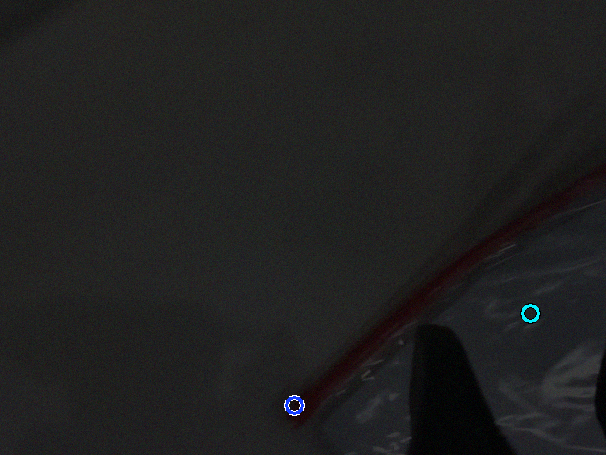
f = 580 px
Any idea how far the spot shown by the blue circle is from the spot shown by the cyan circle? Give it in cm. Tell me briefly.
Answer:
~14.2 centimetres
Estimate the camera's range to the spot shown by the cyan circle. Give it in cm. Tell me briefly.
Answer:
Maybe 32.8 centimetres.
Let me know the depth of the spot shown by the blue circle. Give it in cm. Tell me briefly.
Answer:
29.4 centimetres or so.
